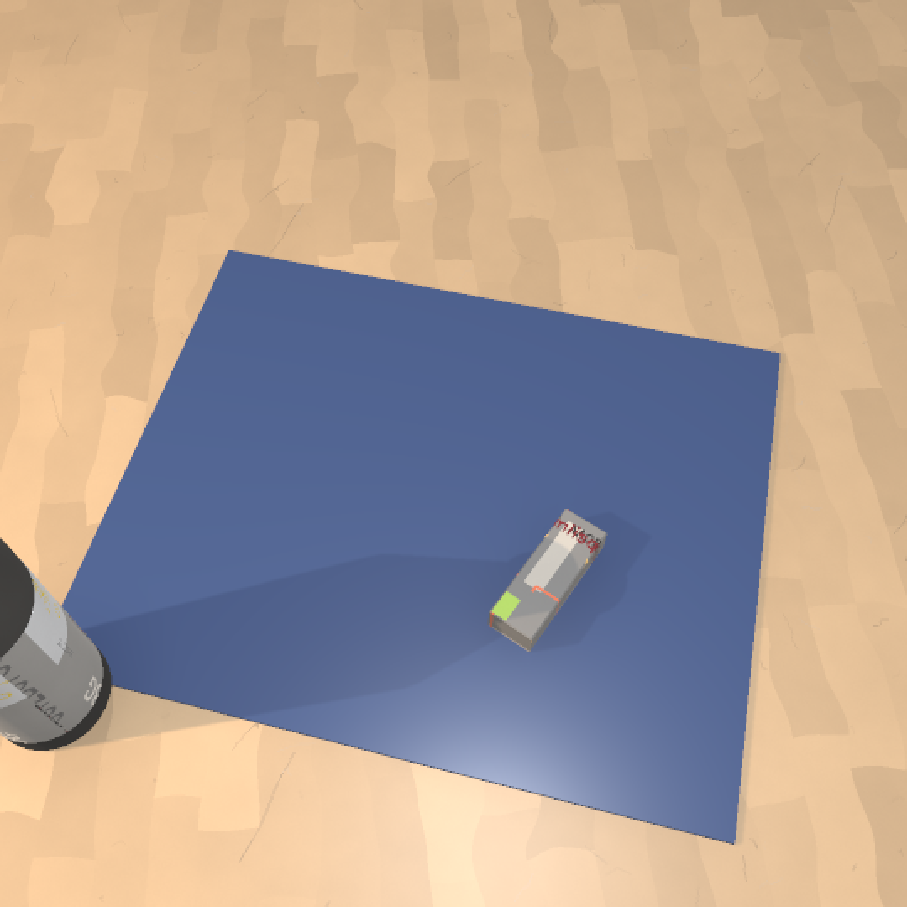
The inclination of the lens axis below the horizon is 59 degrees.
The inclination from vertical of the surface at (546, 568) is 90 degrees.
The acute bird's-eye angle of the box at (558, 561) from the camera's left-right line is 55 degrees.
